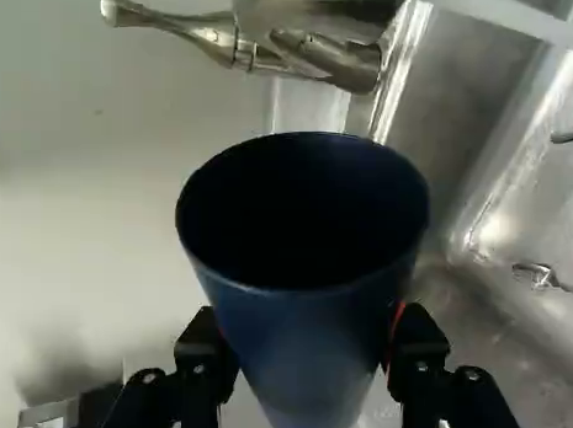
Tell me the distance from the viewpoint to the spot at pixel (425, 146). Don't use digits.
Thirty-eight centimetres
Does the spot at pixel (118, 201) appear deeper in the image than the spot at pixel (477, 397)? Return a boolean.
True
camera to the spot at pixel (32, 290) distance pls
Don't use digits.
Forty-five centimetres
